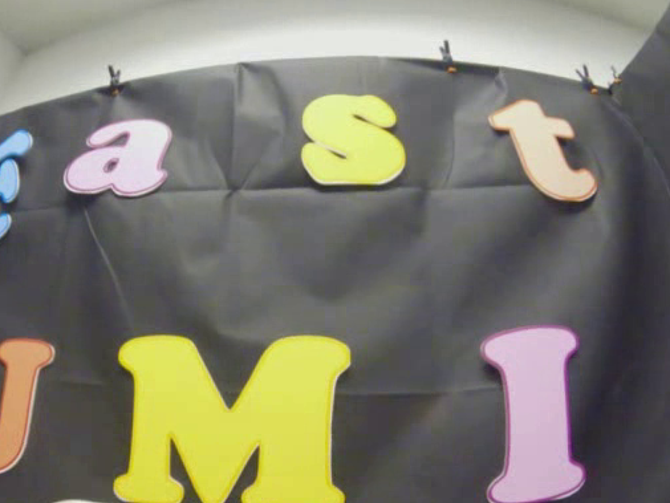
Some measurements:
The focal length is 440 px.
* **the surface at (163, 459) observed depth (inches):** 19.5
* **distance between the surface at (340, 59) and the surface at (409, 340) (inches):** 28.3
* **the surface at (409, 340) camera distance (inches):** 23.6
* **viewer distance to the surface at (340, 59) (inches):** 35.3
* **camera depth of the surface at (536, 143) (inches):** 29.4
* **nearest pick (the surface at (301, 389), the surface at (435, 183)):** surface at (301, 389)
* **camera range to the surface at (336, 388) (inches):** 22.1
